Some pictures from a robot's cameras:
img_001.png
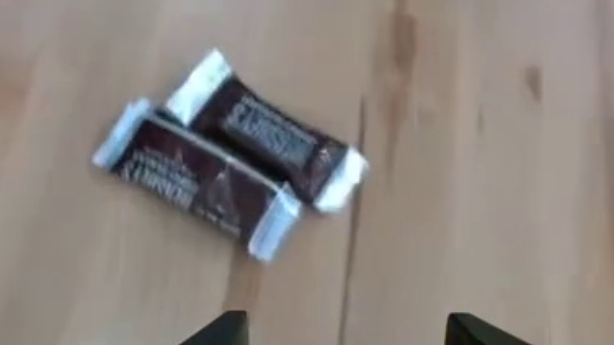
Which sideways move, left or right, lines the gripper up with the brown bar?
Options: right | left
left
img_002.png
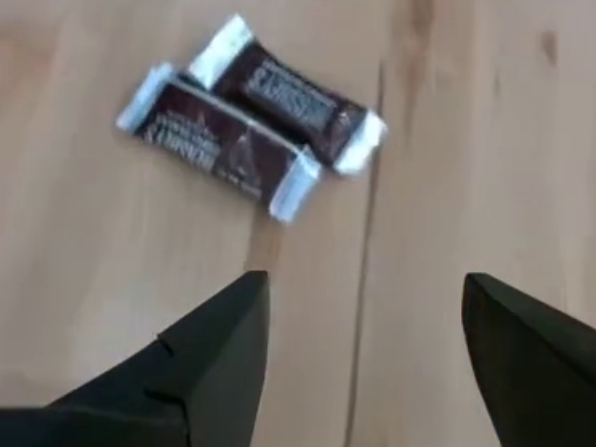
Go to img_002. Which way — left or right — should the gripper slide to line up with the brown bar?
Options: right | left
left
